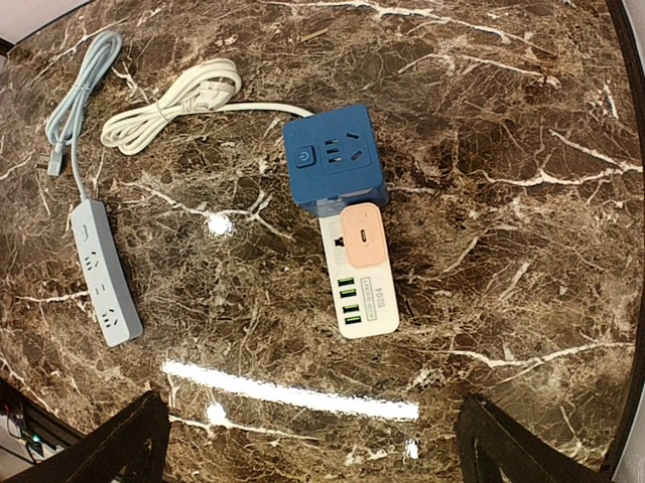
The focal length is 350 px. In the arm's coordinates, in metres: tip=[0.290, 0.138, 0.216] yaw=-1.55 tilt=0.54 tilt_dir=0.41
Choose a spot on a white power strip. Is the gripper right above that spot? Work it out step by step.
White power strip: pixel (364, 294)
Where the gripper would land: (364, 319)
Error right in the picture ≈ 0.000 m
Error up in the picture ≈ 0.020 m
Picture right, in the arm's axes = (cos(yaw), sin(yaw)) = (cos(-1.55), sin(-1.55)) = (0.021, -1.000)
Picture up, in the arm's axes = (-sin(yaw), cos(yaw)) = (1.000, 0.021)
Move = error right × picture right + error up × picture up = 0.000 × (0.021, -1.000) + 0.020 × (1.000, 0.021) = (0.020, 0.000) m
Goal = tip + move = (0.290, 0.138) + (0.020, 0.000) = (0.310, 0.138) m
Length of the move = √(0.020² + 0.000²) = 0.02000 m
Lined up (within 0.02 m)? 0.02000 ≥ 0.02, so no
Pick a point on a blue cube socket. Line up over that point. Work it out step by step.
Blue cube socket: pixel (333, 153)
Where the gripper would land: (364, 319)
Error right in the picture ≈ -0.014 m
Error up in the picture ≈ 0.114 m
Picture right, in the arm's axes = (cos(yaw), sin(yaw)) = (cos(-1.55), sin(-1.55)) = (0.021, -1.000)
Picture up, in the arm's axes = (-sin(yaw), cos(yaw)) = (1.000, 0.021)
Move = error right × picture right + error up × picture up = -0.014 × (0.021, -1.000) + 0.114 × (1.000, 0.021) = (0.114, 0.016) m
Goal = tip + move = (0.290, 0.138) + (0.114, 0.016) = (0.404, 0.154) m
Length of the move = √(0.114² + 0.016²) = 0.115 m
Lined up to begin with (within 0.02 m)? 0.115 ≥ 0.02, so no
